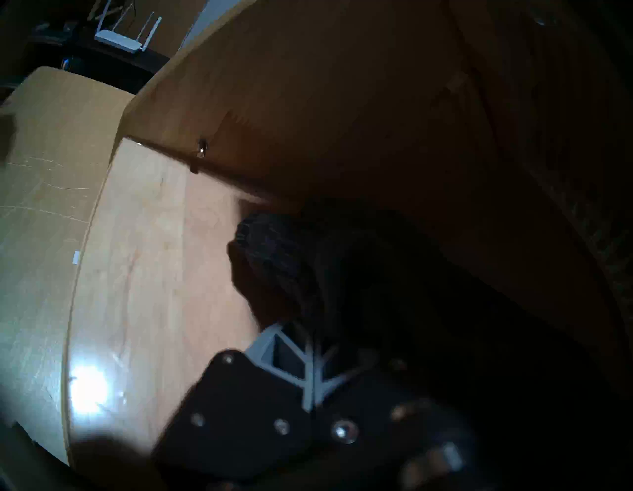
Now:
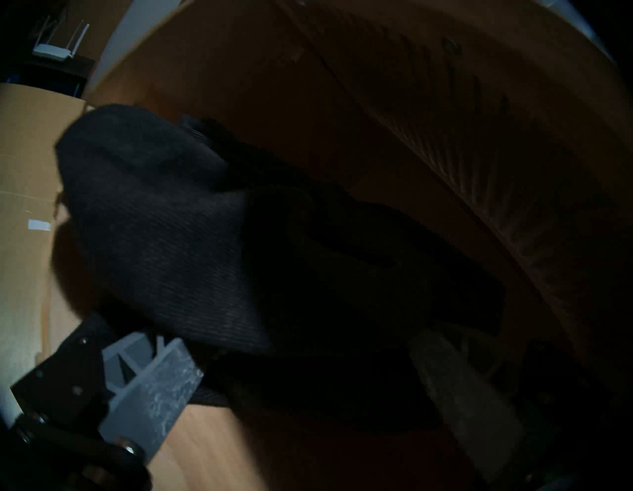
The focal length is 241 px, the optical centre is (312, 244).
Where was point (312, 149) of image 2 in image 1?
[431, 202]
